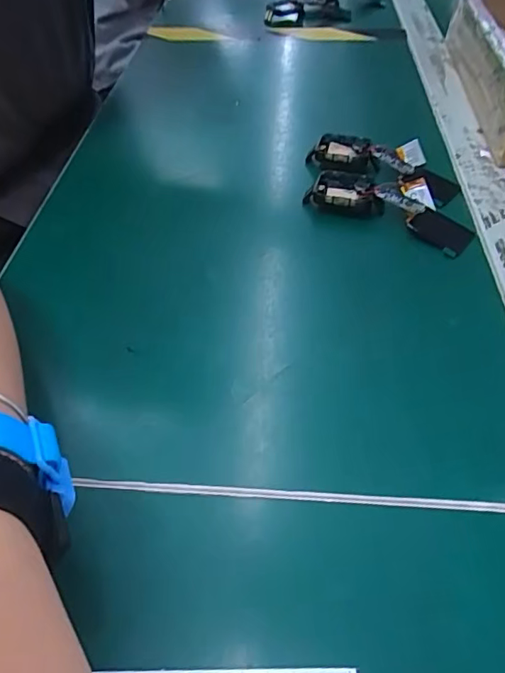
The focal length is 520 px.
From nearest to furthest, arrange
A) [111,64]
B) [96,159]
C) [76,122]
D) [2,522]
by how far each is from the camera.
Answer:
[2,522]
[96,159]
[76,122]
[111,64]

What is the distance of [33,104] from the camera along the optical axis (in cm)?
50.2

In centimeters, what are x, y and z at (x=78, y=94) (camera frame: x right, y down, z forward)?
(-16.4, -22.8, 48.6)

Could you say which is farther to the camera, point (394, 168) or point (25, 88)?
point (25, 88)

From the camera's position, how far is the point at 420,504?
0.214 metres

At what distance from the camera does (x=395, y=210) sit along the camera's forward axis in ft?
1.112

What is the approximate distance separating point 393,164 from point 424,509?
25.7cm

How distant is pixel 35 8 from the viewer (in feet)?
1.338

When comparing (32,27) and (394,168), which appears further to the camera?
(32,27)

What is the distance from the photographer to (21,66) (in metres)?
0.457

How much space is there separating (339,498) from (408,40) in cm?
56.6

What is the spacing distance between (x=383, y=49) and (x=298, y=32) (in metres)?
0.100

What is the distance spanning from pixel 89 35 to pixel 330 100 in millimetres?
366

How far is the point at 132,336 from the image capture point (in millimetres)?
498

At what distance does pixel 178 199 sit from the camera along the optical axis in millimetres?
433

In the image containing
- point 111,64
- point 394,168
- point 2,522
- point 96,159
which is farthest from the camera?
point 111,64

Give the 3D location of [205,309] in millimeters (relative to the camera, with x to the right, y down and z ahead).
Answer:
(-44, -25, 482)

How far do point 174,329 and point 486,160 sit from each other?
0.986ft

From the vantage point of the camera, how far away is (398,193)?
0.345 m

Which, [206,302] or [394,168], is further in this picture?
[206,302]

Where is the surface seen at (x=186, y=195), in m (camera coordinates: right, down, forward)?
(-0.055, -0.117, 0.429)

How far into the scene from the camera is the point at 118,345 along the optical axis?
501 millimetres

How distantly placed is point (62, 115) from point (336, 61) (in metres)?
0.338
